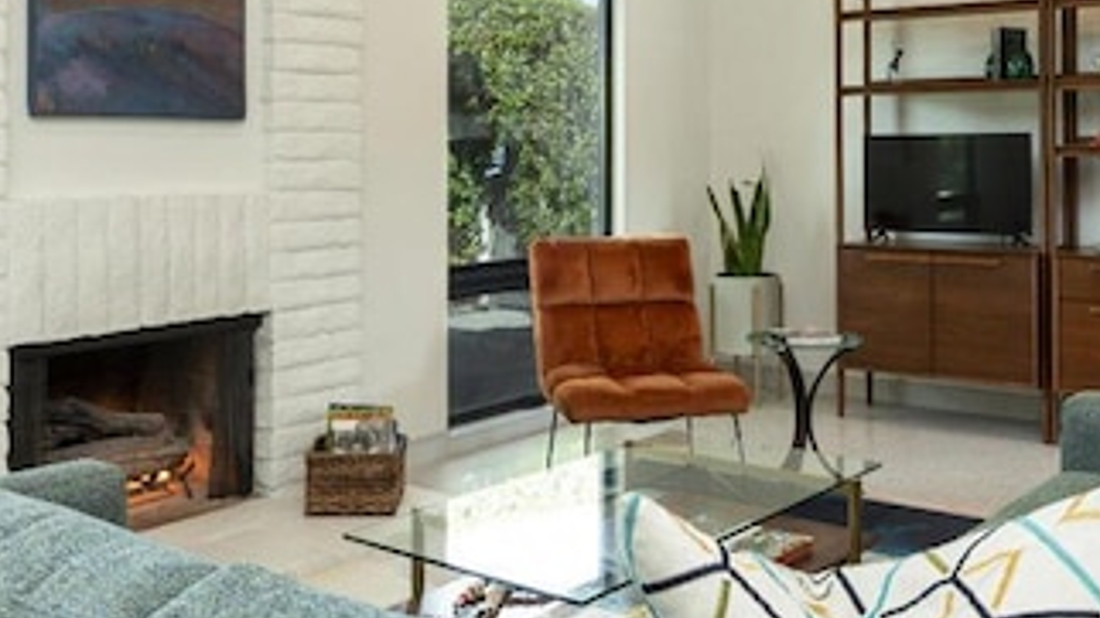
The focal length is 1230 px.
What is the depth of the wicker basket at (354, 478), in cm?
395.5
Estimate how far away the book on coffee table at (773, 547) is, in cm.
280.7
